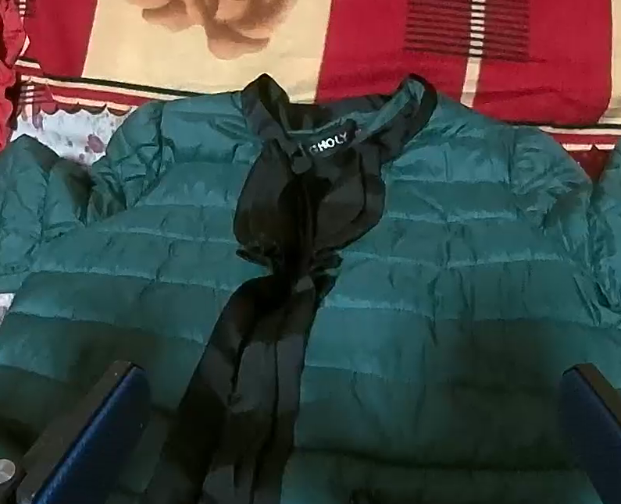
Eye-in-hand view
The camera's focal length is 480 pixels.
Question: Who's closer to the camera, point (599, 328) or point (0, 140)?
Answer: point (599, 328)

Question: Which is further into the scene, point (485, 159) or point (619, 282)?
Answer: point (485, 159)

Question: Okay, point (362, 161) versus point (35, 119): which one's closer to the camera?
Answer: point (362, 161)

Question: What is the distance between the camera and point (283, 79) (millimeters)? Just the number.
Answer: 438

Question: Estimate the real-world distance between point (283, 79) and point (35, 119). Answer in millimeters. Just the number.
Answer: 316

